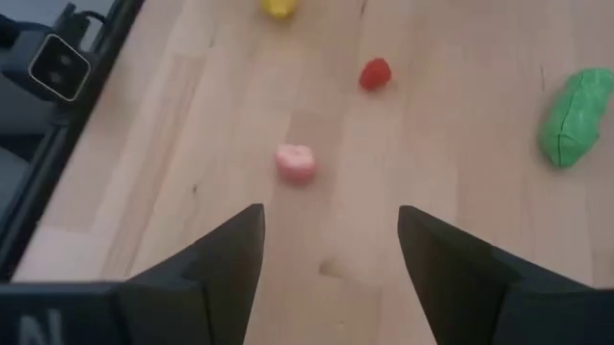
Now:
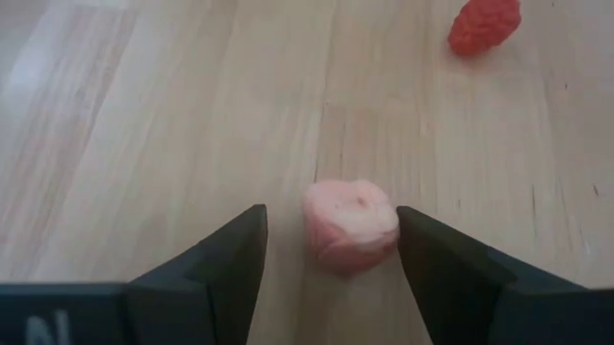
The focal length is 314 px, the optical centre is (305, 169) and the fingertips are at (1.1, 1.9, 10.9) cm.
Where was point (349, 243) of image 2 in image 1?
[289, 166]
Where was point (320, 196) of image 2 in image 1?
[281, 150]
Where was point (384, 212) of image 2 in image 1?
[306, 156]
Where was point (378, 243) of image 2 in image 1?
[300, 167]
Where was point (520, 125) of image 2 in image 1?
[388, 126]
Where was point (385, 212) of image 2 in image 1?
[307, 156]
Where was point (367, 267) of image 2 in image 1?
[304, 183]
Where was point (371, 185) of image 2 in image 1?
[305, 147]
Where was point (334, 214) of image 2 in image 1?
[285, 156]
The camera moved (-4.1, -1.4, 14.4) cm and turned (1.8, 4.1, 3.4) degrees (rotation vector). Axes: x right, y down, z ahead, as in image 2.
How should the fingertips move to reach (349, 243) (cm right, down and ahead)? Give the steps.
In image 1: (289, 166)
Lens distortion: small
With the camera's turn undone = (289, 166) rotated by (-1.8, -4.1, -3.4) degrees = (266, 178)
Shift in x = 266 − 349 = -83 px
Pixels from centre = 266 − 305 = -39 px
Depth = (focal length × move right − pixels from centre × move ahead) ÷ shift = (314 × (-4.1) − (-39) × 14.4) ÷ (-83) = (-1287.4 − (-561.6)) ÷ (-83) = -725.8 ÷ (-83) = 8.7 cm
Right of the camera = (x − centre x) × depth ÷ focal length = (349 − 305) × 8.7 ÷ 314 = 1.2 cm
Down from the camera = (y − centre y) × depth ÷ focal length = (243 − 169) × 8.7 ÷ 314 = 2.1 cm
Offset = (right, down, depth) − fingertips = (1.2, 2.1, 8.7) − (1.1, 1.9, 10.9) = (0.1, 0.2, -2.2) cm
Between the fingers? yes
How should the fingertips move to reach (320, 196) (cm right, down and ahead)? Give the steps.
In image 1: (281, 150)
Lens distortion: small
With the camera's turn undone = (281, 150) rotated by (-1.8, -4.1, -3.4) degrees = (257, 162)
Shift in x = 257 − 320 = -63 px
Pixels from centre = 257 − 305 = -48 px
Depth = (focal length × move right − pixels from centre × move ahead) ÷ shift = (314 × (-4.1) − (-48) × 14.4) ÷ (-63) = (-1287.4 − (-691.2)) ÷ (-63) = -596.2 ÷ (-63) = 9.5 cm
Right of the camera = (x − centre x) × depth ÷ focal length = (320 − 305) × 9.5 ÷ 314 = 0.5 cm
Down from the camera = (y − centre y) × depth ÷ focal length = (196 − 169) × 9.5 ÷ 314 = 0.8 cm
Offset = (right, down, depth) − fingertips = (0.5, 0.8, 9.5) − (1.1, 1.9, 10.9) = (-0.6, -1.1, -1.4) cm
Between the fingers? maybe
